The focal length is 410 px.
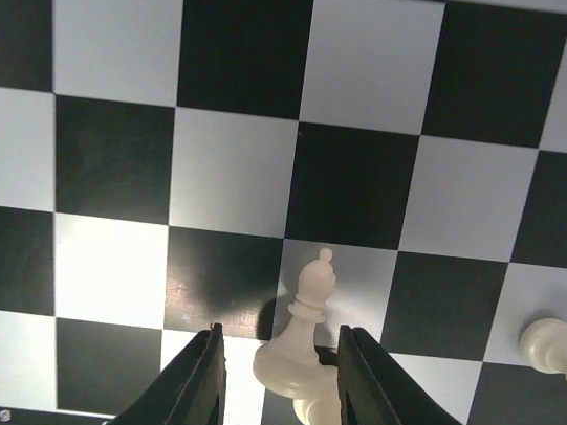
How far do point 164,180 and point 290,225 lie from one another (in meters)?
0.036

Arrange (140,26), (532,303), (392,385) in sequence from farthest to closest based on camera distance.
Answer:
1. (532,303)
2. (140,26)
3. (392,385)

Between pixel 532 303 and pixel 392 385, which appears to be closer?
pixel 392 385

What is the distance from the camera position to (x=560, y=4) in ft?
0.327

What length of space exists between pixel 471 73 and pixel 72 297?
0.403 feet

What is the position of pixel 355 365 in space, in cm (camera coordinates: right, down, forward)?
(1.4, 2.9, 7.9)

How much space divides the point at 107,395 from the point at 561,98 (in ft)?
0.496

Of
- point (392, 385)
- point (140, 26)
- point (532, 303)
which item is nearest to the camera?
point (392, 385)

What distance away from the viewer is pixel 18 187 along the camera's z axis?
107mm

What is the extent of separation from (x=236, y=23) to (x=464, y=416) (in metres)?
0.131

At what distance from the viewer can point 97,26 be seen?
3.86 inches

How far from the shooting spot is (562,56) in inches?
4.03

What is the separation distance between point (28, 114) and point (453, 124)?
0.109m

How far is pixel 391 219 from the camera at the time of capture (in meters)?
0.111

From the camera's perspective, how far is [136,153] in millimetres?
106

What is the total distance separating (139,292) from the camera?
0.115 m

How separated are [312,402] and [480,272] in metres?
0.058

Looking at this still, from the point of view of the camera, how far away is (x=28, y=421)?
0.409 ft

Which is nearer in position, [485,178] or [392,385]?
[392,385]

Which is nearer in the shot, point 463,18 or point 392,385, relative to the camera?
point 392,385

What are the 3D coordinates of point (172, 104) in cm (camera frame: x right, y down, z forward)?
(-2.8, -2.8, 10.3)

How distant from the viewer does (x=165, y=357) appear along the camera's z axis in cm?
12.0

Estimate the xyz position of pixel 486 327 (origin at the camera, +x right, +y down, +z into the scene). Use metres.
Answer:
(0.059, 0.033, 0.120)
